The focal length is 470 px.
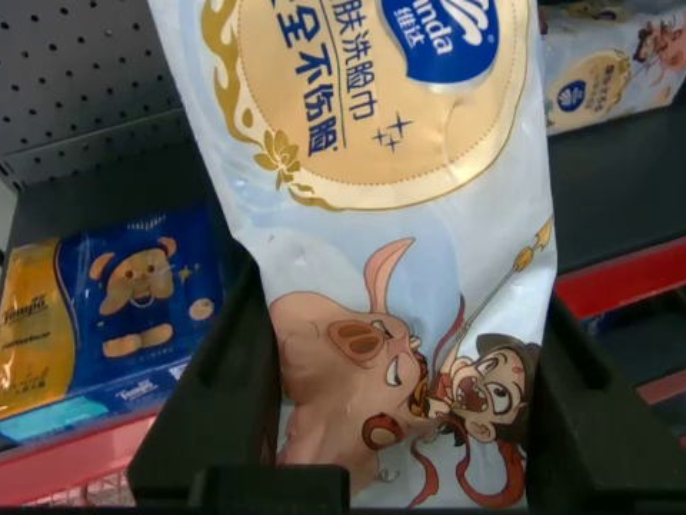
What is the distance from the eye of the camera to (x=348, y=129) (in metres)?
0.091

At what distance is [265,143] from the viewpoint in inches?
3.59

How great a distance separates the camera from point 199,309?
1.025 feet

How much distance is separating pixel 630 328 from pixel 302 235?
0.831 metres

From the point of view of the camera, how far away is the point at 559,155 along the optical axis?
0.437 m

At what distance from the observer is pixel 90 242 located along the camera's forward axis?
36.9 cm

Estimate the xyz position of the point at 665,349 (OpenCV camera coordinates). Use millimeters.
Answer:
(512, 147, 736)

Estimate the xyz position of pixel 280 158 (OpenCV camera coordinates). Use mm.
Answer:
(-12, -19, 92)

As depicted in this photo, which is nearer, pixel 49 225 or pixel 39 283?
pixel 39 283

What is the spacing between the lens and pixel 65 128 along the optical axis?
0.481 m

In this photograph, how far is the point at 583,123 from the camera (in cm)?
44.1

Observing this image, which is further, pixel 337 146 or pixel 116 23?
pixel 116 23

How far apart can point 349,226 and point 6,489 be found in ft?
1.214

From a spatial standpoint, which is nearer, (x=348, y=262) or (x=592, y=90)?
(x=348, y=262)

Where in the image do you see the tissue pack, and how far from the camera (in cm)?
[380, 215], 9.5 cm

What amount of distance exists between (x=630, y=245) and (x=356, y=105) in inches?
14.04

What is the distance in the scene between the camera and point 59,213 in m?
0.483

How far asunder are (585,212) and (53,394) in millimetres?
414
